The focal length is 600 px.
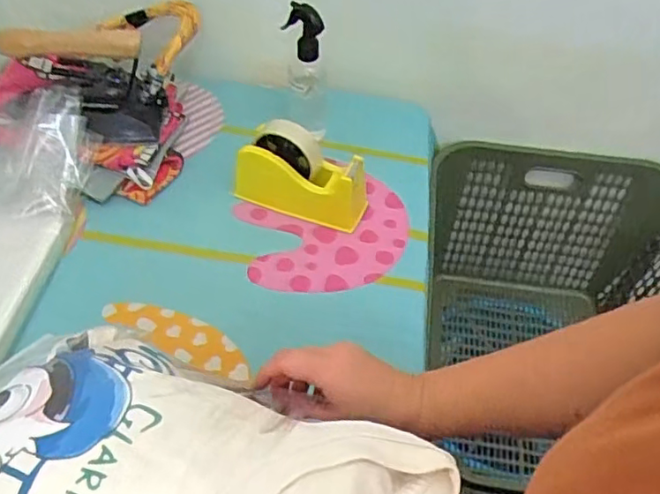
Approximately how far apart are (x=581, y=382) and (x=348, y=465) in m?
0.181

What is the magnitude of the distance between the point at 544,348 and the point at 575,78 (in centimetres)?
52.2

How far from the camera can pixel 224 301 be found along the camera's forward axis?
2.226 ft

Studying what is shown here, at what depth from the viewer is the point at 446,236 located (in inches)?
44.80

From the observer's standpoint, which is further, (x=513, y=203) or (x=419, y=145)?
(x=513, y=203)

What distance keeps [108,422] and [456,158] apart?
772mm

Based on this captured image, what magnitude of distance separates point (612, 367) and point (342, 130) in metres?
0.573

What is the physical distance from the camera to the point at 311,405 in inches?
17.84

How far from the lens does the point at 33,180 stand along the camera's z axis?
69.5 centimetres

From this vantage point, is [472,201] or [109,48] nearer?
[109,48]

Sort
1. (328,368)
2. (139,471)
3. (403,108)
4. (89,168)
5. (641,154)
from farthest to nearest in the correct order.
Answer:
(641,154) > (403,108) > (89,168) > (328,368) > (139,471)

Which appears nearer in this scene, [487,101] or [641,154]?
[487,101]

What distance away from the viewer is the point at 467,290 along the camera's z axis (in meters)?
1.184

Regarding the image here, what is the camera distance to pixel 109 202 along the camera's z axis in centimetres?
73.5

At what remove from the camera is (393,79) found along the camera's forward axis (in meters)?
0.852

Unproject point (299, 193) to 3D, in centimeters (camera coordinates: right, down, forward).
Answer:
(-3.6, -6.4, 71.2)

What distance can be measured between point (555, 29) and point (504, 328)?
612mm

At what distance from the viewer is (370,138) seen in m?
0.897

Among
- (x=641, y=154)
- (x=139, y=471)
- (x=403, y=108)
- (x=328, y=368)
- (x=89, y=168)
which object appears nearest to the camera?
(x=139, y=471)

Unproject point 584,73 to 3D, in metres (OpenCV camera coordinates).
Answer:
(0.342, -0.233, 0.802)

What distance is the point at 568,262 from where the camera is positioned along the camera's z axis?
3.740ft

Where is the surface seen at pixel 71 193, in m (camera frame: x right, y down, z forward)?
(-0.309, -0.064, 0.713)

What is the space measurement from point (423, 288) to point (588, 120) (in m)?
0.427
